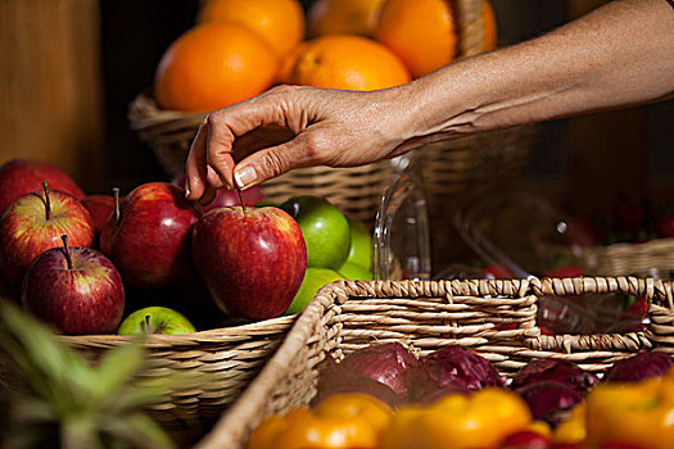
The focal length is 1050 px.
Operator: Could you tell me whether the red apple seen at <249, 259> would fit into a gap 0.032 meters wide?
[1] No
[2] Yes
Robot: [1]
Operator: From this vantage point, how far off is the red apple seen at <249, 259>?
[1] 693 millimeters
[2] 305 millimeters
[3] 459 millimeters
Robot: [1]
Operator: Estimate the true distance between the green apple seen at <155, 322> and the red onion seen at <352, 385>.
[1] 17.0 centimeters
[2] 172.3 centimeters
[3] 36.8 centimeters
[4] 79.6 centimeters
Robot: [1]
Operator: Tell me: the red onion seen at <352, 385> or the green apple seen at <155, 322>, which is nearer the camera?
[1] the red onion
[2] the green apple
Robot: [1]
